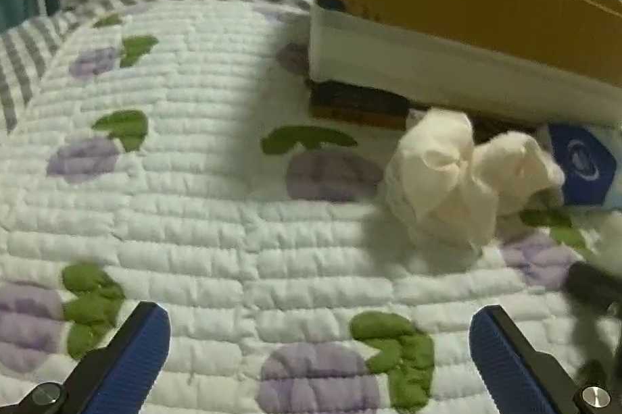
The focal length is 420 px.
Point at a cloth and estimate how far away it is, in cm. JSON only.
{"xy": [449, 188], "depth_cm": 16.7}
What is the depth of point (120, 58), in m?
0.278
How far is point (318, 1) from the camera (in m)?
0.198
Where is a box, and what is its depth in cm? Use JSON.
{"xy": [430, 11], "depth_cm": 18.8}
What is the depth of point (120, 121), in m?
0.233
